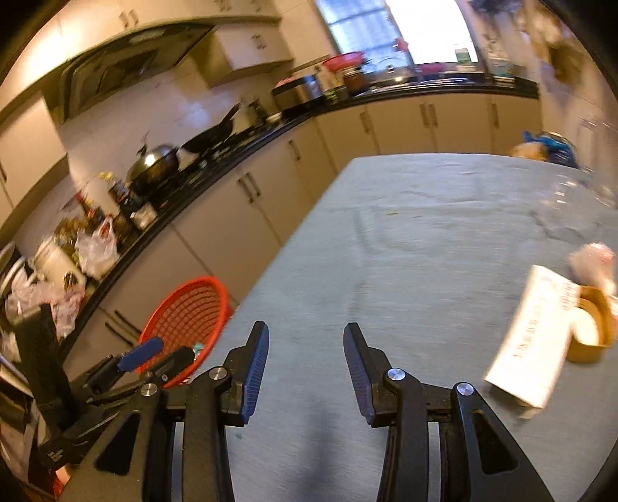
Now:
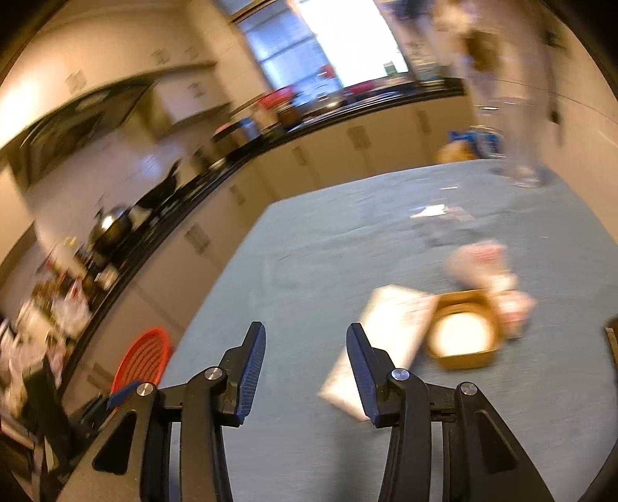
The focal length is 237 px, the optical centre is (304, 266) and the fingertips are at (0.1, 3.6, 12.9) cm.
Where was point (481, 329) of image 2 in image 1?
[593, 327]
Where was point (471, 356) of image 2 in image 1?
[590, 349]
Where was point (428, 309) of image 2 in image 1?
[576, 297]
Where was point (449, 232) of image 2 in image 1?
[560, 228]
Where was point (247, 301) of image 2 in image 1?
[346, 256]
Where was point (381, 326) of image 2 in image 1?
[541, 305]
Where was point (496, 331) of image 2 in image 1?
[606, 329]
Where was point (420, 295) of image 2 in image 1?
[568, 281]
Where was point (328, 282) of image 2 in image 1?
[452, 250]
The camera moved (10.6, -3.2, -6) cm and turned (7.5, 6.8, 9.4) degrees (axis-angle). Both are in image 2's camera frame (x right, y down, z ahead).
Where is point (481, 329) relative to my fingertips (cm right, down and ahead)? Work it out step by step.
Same point in image 1: (593, 327)
Lens distortion: too large to triangulate
Depth ≈ 16.4 cm
Right of the camera ≈ 16.1 cm
Down from the camera ≈ 5.8 cm
From the fingertips = (right, down, depth) − fingertips = (16.1, 5.8, 16.4) − (0.1, 3.6, 12.9) = (16.0, 2.2, 3.5) cm
Between the fingers? no
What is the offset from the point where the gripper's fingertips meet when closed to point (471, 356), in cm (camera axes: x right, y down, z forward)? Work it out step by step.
Same point in image 1: (590, 349)
Lens distortion: too large to triangulate
Depth ≈ 14.2 cm
Right of the camera ≈ 13.2 cm
Down from the camera ≈ 7.1 cm
From the fingertips = (right, down, depth) − fingertips = (13.2, 7.1, 14.2) − (0.1, 3.6, 12.9) = (13.1, 3.5, 1.3) cm
Between the fingers? no
